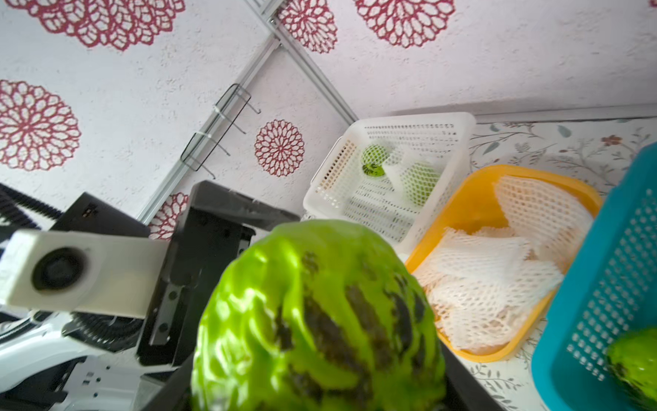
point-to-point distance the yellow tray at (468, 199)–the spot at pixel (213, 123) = 63.1 cm.
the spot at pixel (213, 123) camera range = 66.6 cm.
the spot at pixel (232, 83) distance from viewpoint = 68.9 cm.
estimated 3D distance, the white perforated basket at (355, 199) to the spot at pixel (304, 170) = 27.0 cm.
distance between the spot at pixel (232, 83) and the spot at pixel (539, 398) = 83.1 cm.
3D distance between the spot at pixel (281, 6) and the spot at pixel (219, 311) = 78.0 cm.
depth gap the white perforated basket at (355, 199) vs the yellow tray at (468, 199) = 26.3 cm.
